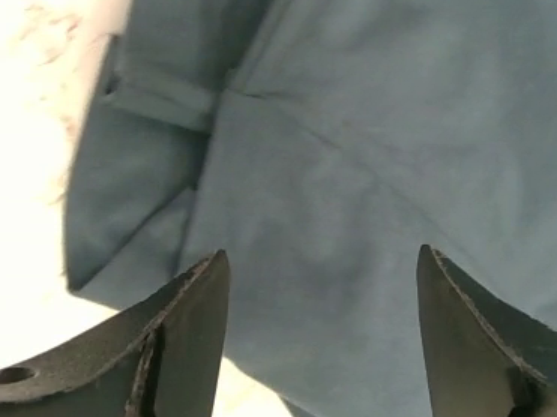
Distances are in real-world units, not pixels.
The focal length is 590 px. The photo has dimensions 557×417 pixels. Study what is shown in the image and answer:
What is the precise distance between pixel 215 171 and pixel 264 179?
0.67 inches

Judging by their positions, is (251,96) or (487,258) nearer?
(251,96)

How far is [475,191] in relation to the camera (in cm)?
22.9

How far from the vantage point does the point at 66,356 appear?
3.40 inches

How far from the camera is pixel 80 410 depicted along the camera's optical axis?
0.064 metres

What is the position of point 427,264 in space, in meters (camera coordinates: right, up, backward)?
(0.035, -0.013, -0.134)

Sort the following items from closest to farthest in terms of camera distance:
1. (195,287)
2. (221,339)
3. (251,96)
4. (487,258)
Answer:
(195,287)
(221,339)
(251,96)
(487,258)

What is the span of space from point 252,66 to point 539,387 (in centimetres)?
14.4

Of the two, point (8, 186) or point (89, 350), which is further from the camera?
point (8, 186)

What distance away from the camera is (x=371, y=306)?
0.226m

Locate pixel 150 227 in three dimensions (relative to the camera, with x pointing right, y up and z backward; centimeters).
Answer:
(-4.3, -0.6, -20.3)

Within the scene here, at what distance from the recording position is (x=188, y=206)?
0.663 ft

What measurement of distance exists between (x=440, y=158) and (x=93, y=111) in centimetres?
12.6

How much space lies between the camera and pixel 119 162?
0.203 meters

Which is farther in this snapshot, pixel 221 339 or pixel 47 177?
pixel 47 177

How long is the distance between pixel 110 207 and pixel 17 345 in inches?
2.28

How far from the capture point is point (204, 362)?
0.122m

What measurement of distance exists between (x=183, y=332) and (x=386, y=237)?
0.130 m

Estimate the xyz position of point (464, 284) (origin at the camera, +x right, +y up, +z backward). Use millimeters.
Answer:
(37, -15, -115)

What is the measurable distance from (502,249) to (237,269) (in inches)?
4.46

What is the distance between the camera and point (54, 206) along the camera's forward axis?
20.7 cm

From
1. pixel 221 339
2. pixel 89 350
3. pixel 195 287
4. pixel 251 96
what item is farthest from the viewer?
pixel 251 96

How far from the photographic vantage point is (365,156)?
0.687ft
